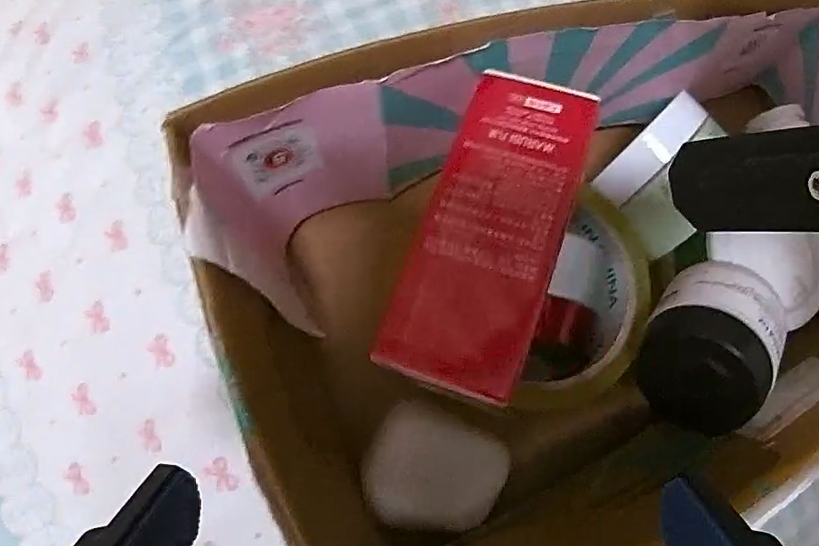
Please tell me the depth of the red box as seen from the camera. -> about 14.4cm
